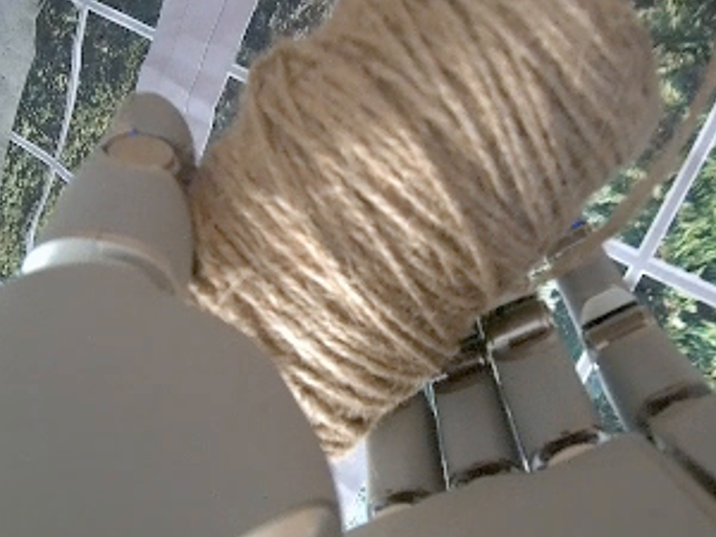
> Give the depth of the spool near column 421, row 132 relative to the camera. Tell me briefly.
About 89 mm.
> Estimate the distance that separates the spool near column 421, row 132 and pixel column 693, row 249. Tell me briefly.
Roughly 330 mm.
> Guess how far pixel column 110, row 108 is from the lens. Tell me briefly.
Approximately 726 mm.
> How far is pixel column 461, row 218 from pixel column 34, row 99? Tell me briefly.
It comes to 890 mm.
